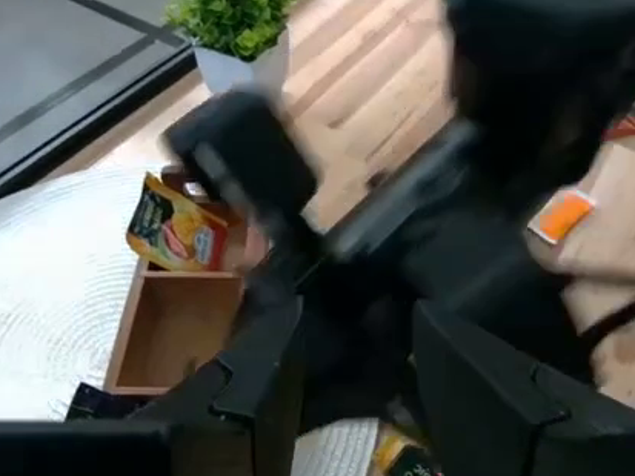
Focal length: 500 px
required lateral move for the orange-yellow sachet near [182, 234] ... Left.
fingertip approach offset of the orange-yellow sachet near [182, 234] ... 238mm.
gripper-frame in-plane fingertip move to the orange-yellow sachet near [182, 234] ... Left by 111mm, then down by 64mm.
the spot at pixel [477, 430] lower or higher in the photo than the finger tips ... Lower.
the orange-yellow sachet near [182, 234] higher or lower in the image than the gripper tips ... Higher.
